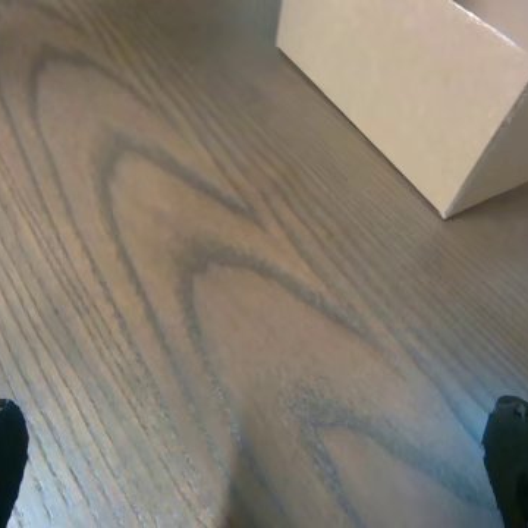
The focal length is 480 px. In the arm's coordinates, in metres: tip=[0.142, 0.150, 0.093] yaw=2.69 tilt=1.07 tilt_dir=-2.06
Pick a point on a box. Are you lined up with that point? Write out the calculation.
Box: pixel (483, 87)
Where the gripper would land, going straight down: (230, 519)
Offset right in the image ≈ 0.111 m
Offset up in the image ≈ 0.170 m
Image right, in the arm's axes = (cos(yaw), sin(yaw)) = (cos(2.69), sin(2.69)) = (-0.900, 0.436)
Image up, in the arm's axes = (-sin(yaw), cos(yaw)) = (-0.436, -0.900)
Move = offset right · image right + offset up · image up = 0.111 · (-0.900, 0.436) + 0.170 · (-0.436, -0.900) = (-0.174, -0.105) m
New position = tip + move = (0.142, 0.150) + (-0.174, -0.105) = (-0.032, 0.045) m
Length of the move = √((-0.174)² + (-0.105)²) = 0.203 m
Lined up (within 0.02 m)? 0.203 ≥ 0.02, so no
